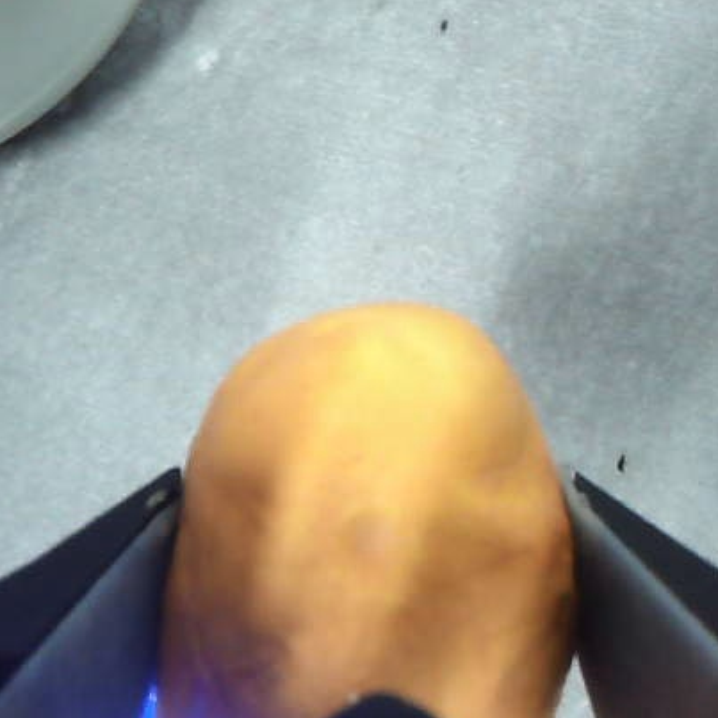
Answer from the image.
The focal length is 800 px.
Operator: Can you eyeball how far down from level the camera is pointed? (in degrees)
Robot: 84 deg
